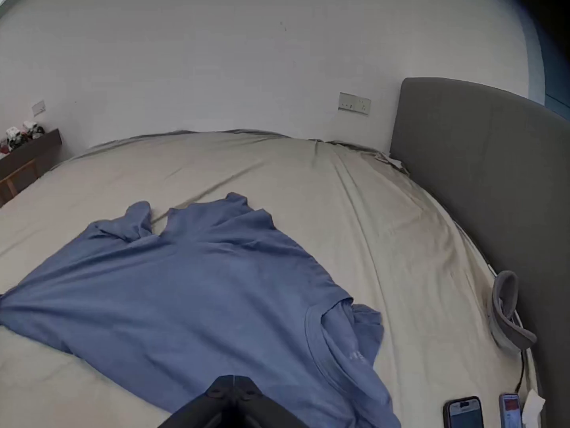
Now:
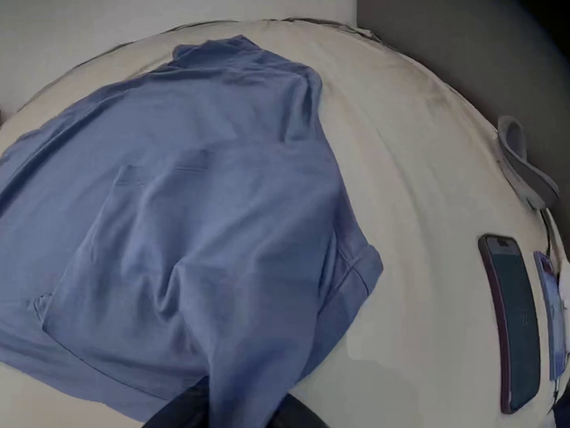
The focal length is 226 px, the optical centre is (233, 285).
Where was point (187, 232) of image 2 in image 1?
hidden
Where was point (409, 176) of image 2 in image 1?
[403, 365]
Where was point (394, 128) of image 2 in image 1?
[403, 316]
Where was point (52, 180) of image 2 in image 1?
[130, 299]
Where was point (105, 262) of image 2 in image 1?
hidden
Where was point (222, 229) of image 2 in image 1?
hidden
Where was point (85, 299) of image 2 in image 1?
out of view
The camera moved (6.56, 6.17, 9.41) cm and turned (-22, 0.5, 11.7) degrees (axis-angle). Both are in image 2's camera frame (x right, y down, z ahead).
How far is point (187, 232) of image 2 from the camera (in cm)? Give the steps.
In image 1: hidden, so can't triangulate
Depth by eye ≈ 13.5 cm
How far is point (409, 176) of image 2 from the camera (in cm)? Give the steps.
In image 1: (403, 365)
Lens distortion: too large to triangulate
Depth by eye ≈ 14.2 cm
